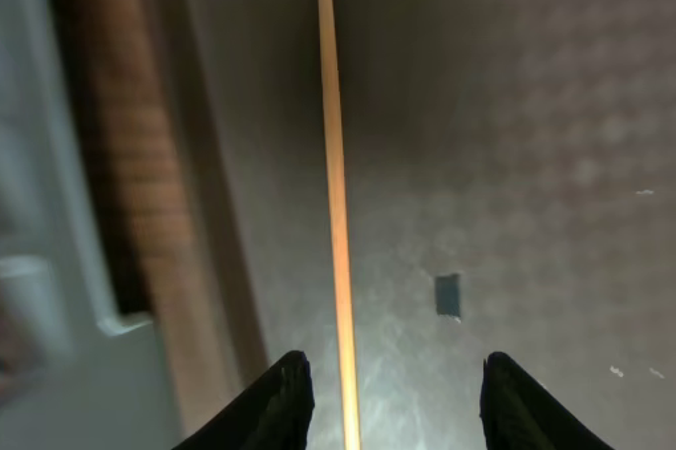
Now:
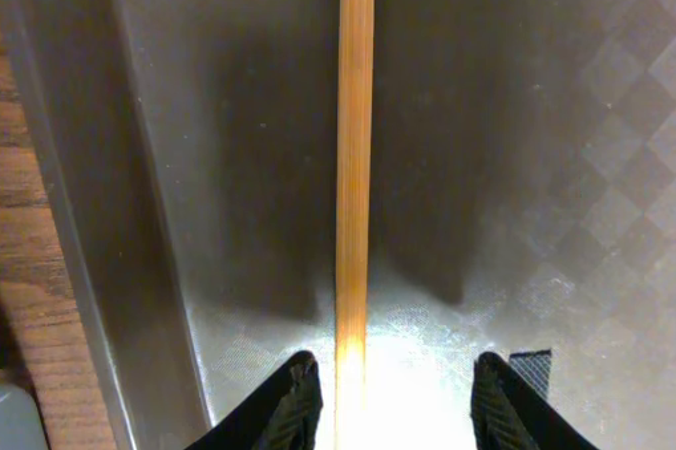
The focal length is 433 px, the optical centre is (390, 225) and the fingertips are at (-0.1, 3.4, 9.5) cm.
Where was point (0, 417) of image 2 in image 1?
[137, 340]
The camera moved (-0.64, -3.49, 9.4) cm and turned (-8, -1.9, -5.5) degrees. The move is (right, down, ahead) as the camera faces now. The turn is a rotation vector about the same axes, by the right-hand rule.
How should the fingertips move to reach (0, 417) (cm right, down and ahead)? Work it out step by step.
In image 1: (137, 340)
Lens distortion: small
Corrected for the turn = (137, 340) rotated by (8, 1.9, 5.5) degrees = (155, 253)
Shift in y = 253 - 417 = -164 px
Pixels from centre = 253 - 225 = 28 px
Depth = (focal length · move down - pixels from centre · move ahead) / shift = (433 · (-3.49) - 28 · 9.4) / (-164) = (-1511.17 - 263.2) / (-164) = -1774.37 / (-164) = 10.8 cm
Right of the camera = (x - centre x) · depth / focal length = (0 - 390) · 10.8 / 433 = -9.7 cm
Down from the camera = (y - centre y) · depth / focal length = (417 - 225) · 10.8 / 433 = 4.8 cm
Offset = (right, down, depth) - fingertips = (-9.7, 4.8, 10.8) - (-0.1, 3.4, 9.5) = (-9.6, 1.4, 1.3) cm
Between the fingers? no
